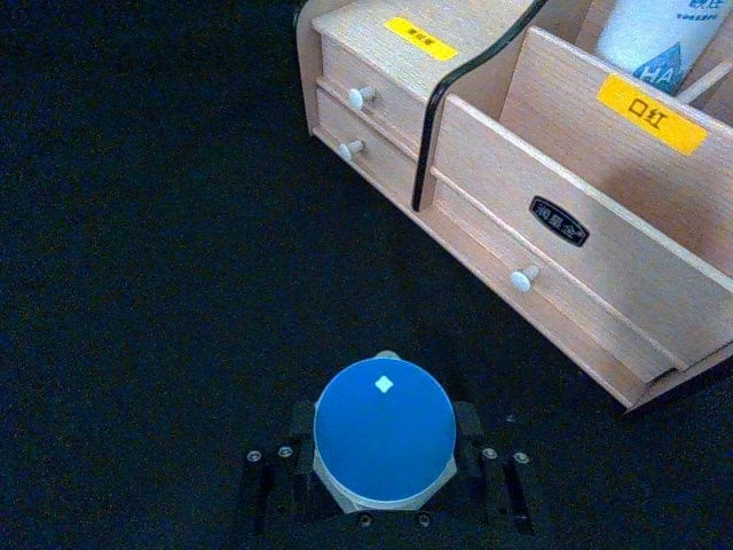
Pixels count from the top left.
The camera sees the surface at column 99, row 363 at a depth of 0.24 metres.
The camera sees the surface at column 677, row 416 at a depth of 0.22 metres.
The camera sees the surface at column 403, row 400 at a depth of 0.16 metres.
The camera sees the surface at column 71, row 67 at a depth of 0.38 metres.
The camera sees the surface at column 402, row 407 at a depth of 0.16 metres.
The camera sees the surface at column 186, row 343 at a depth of 0.25 metres.
